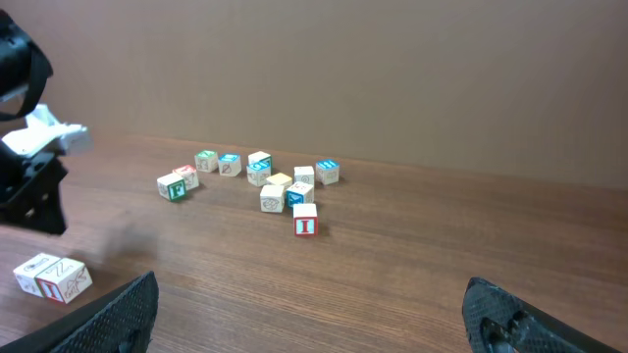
If the photo were flipped horizontally, which side would the green-edged neighbour cube at (171, 182) be on, left or right? right
With y measured upward from the image's bottom edge, is the y of the green-edged neighbour cube at (171, 182) greater than the y of the pale apple-marked cube at (64, 279)? yes
Should the camera pan right to bring the green-edged neighbour cube at (171, 182) to the centre of the shot? no
